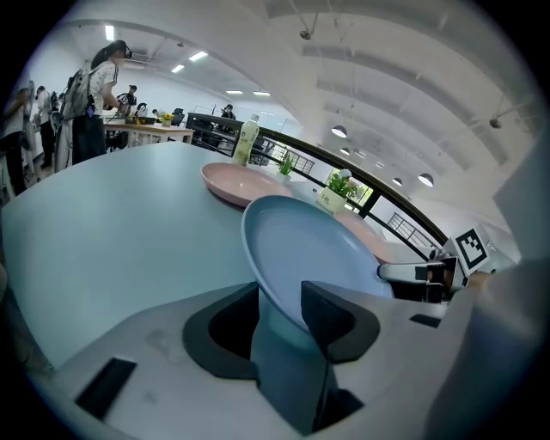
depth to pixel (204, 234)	170 millimeters
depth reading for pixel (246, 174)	415 millimeters
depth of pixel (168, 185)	225 millimeters
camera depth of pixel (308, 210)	212 millimeters
